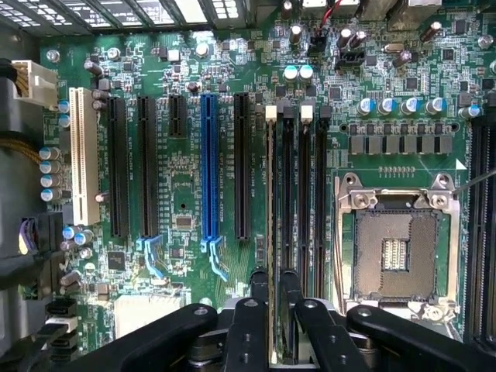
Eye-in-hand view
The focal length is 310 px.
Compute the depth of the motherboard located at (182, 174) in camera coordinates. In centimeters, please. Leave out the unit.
20.0
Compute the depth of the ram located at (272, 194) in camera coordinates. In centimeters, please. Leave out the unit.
19.3
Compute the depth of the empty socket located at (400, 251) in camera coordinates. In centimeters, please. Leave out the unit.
19.1
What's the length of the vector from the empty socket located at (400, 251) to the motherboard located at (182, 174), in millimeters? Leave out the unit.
147
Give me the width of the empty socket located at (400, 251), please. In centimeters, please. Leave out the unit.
4.8
